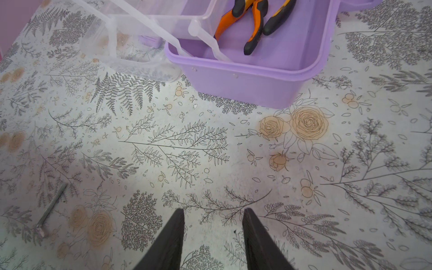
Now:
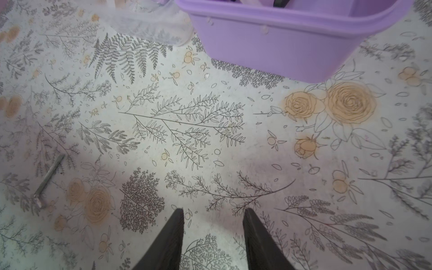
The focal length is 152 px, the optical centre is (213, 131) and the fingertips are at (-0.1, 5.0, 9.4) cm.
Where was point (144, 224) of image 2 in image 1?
[144, 242]
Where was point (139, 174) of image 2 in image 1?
[139, 196]
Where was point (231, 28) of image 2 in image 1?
[210, 74]
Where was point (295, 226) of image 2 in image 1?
[275, 230]
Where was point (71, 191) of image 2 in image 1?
[74, 218]
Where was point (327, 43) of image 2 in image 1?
[279, 85]
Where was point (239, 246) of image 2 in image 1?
[229, 252]
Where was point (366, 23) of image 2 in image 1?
[300, 74]
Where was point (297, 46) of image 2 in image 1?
[260, 86]
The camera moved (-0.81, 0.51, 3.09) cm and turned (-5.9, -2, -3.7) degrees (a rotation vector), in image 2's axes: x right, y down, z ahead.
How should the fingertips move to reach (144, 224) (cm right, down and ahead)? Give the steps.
Match in image 1: (144, 242)
Lens distortion: small, but non-square pixels can throw off triangulation
Estimated depth: about 16.2 cm
Right of the camera: about -7.4 cm
Down from the camera: about 9.4 cm
From the fingertips = (right, down, depth) - fingertips = (-7.4, 9.4, 16.2) - (-0.1, 5.0, 9.4) = (-7.3, 4.4, 6.8) cm
Between the fingers? no
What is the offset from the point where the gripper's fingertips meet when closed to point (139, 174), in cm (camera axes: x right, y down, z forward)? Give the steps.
Match in image 1: (139, 196)
Lens distortion: small
Corrected for the turn = (139, 196) rotated by (5.9, 2, 3.7) degrees = (145, 173)
Shift in x = 145 - 139 = 6 px, too small to triangulate
Estimated depth: about 17.6 cm
Right of the camera: about -8.6 cm
Down from the camera: about 4.7 cm
From the fingertips = (right, down, depth) - fingertips = (-8.6, 4.7, 17.6) - (-0.1, 5.0, 9.4) = (-8.5, -0.3, 8.2) cm
Between the fingers? no
